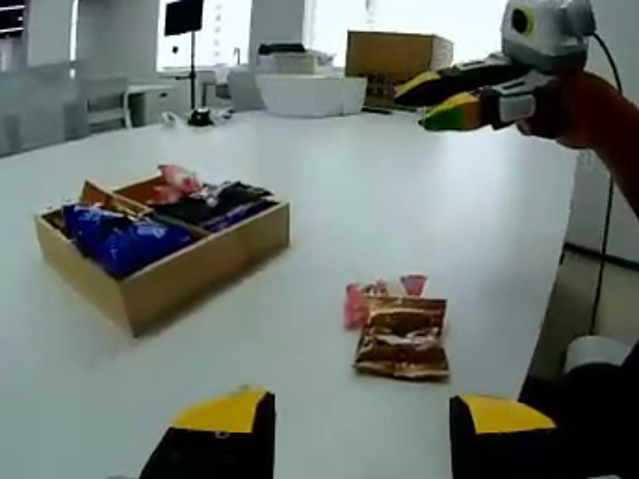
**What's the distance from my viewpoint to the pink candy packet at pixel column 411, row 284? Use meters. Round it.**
0.31m.

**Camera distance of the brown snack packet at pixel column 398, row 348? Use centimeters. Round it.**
25cm.

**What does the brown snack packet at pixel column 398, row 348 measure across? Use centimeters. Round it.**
6cm.

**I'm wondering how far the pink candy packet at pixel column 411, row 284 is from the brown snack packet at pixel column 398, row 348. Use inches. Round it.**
3in.

